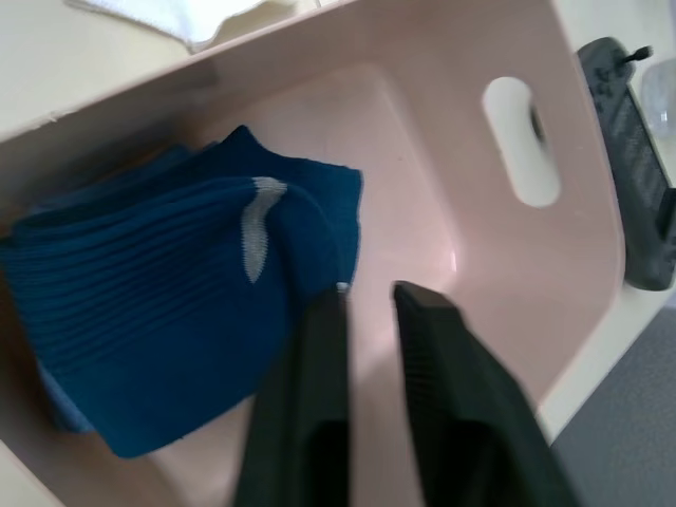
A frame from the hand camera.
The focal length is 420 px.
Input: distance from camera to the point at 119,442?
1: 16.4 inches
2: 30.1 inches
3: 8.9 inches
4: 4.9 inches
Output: 4: 4.9 inches
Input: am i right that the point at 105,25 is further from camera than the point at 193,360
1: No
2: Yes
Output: 2: Yes
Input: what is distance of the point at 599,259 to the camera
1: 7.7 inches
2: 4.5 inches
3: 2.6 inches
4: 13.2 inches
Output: 1: 7.7 inches
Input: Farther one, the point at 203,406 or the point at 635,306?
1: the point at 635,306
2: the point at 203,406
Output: 1: the point at 635,306
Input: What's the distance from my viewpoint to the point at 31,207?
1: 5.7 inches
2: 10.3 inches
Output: 1: 5.7 inches
